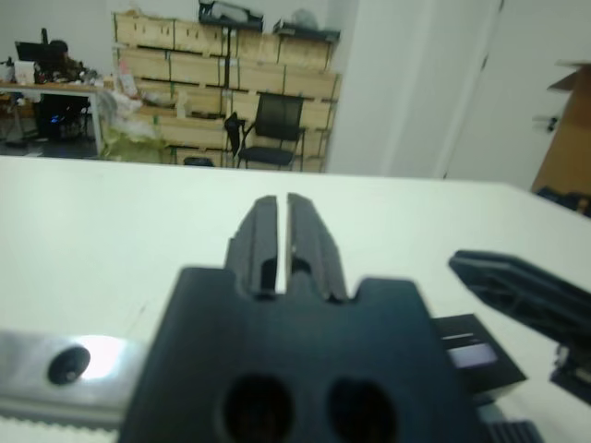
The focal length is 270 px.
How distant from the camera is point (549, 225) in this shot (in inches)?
21.62

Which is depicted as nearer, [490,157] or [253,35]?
[490,157]

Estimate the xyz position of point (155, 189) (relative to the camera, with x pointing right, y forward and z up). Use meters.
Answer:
(-0.226, 0.499, 0.061)

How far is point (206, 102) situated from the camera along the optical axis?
2525mm

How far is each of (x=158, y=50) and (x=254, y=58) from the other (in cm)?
83.4

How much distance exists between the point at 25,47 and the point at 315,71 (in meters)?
2.916

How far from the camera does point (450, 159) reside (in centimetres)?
249.6

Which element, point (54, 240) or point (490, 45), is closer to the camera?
point (54, 240)

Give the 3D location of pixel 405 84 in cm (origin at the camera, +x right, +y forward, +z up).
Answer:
(106.4, 228.5, 116.5)

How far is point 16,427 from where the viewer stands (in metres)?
0.148

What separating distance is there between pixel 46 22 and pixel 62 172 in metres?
3.804

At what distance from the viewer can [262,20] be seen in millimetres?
2327

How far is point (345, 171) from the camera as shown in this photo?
261.2 centimetres

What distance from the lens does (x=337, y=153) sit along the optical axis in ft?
8.365

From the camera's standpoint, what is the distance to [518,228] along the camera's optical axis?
20.36 inches

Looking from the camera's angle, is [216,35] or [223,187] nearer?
[223,187]

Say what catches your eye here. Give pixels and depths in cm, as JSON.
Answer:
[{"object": "striped lid", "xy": [470, 353], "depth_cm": 19.9}]

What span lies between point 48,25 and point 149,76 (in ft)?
5.559
